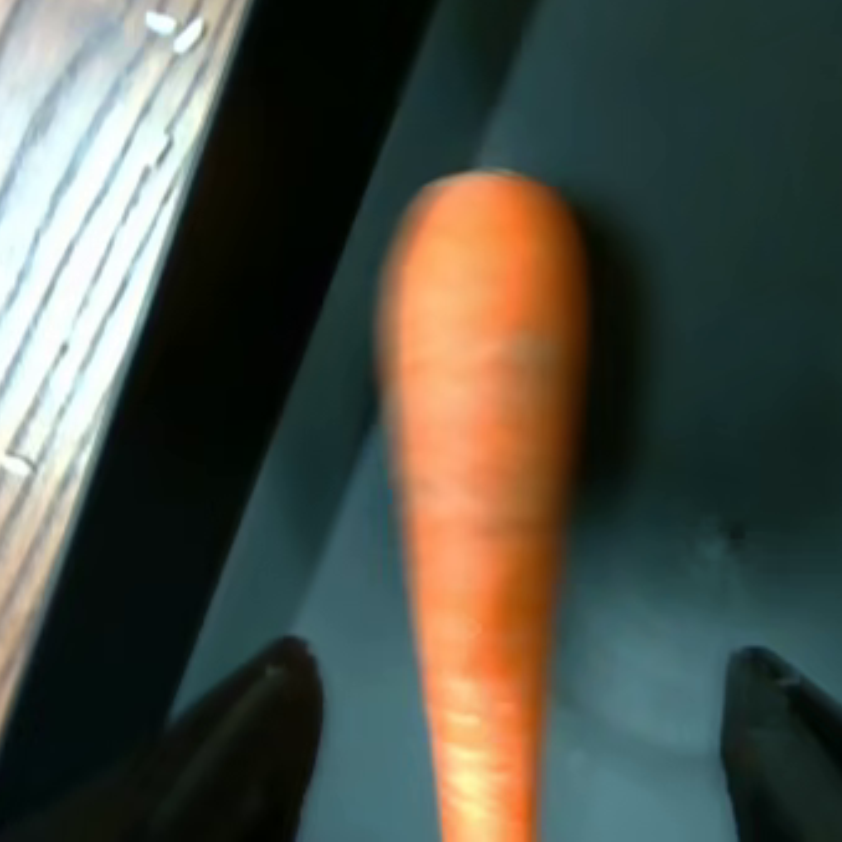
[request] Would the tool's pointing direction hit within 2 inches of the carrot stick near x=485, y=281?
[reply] yes
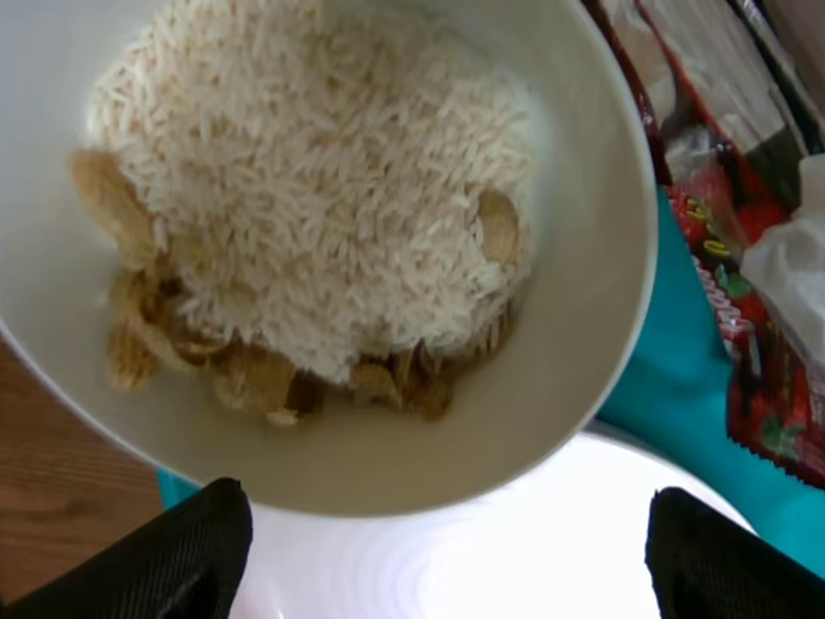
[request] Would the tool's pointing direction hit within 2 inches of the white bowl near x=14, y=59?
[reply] no
